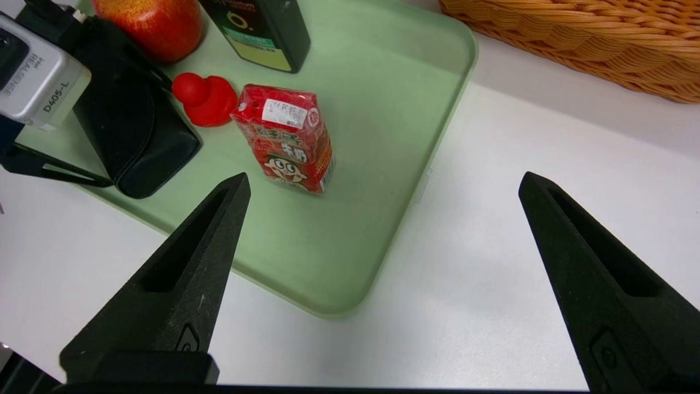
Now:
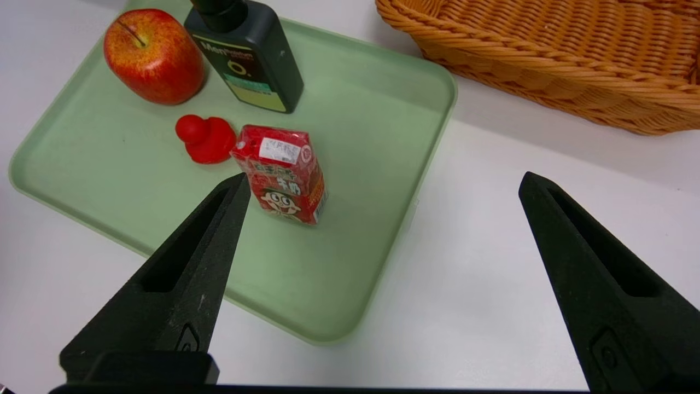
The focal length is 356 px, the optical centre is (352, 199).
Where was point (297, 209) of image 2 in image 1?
[303, 177]
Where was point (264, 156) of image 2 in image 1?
[268, 120]
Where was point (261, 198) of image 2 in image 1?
[265, 164]
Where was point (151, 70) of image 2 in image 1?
[143, 22]
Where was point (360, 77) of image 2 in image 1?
[372, 34]
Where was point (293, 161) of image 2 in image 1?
[299, 125]
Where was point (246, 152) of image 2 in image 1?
[248, 115]
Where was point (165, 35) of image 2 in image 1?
out of view
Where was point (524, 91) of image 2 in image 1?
[552, 52]
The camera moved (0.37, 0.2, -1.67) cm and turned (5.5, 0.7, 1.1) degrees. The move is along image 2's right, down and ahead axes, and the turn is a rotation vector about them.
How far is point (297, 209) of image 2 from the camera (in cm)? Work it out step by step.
Same point in image 1: (303, 177)
Lens distortion: small
Without the rotation = (303, 177) rotated by (-5.5, -0.7, -1.1) degrees = (299, 212)
Parallax in y = 212 - 209 = 3 px, too small to triangulate
Estimated depth ≈ 27.6 cm
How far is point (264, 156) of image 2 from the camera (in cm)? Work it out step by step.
Same point in image 1: (268, 120)
Lens distortion: small
Without the rotation = (268, 120) rotated by (-5.5, -0.7, -1.1) degrees = (264, 157)
Parallax in y = 157 - 156 = 1 px, too small to triangulate
Estimated depth ≈ 22.7 cm
